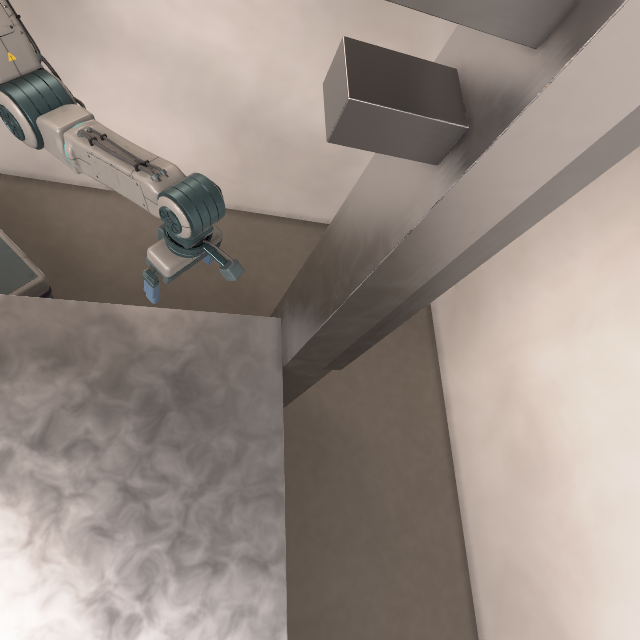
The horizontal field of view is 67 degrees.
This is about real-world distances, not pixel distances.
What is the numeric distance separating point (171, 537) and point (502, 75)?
0.882 m

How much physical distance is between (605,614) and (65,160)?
164.2cm

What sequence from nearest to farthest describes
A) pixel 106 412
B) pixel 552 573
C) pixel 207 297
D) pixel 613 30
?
pixel 613 30 < pixel 106 412 < pixel 552 573 < pixel 207 297

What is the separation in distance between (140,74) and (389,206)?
116.1cm

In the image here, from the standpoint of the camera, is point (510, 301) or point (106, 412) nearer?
point (106, 412)

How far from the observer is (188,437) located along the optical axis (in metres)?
0.963

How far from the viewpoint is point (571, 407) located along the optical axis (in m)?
1.452

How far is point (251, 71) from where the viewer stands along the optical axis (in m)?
1.440

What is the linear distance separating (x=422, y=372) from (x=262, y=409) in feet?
3.938

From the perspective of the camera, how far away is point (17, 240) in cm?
173.1

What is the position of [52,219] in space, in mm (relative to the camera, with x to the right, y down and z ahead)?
(-993, -373, 1801)

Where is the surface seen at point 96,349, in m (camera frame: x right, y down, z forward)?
(-0.445, 0.059, 0.966)

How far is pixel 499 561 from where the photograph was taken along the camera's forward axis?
168.6 centimetres

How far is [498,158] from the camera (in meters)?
0.463

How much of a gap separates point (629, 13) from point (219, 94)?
54.46 inches

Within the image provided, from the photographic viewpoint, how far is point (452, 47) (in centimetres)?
52.2

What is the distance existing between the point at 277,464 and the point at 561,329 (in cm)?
101.9

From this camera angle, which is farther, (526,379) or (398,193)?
(526,379)

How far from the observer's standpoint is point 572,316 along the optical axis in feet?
4.843

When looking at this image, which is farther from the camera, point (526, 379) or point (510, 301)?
point (510, 301)

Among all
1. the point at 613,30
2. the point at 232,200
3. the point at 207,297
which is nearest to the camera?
the point at 613,30

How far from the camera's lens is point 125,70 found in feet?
4.646

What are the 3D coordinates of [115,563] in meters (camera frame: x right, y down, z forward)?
(-0.357, 0.425, 0.846)
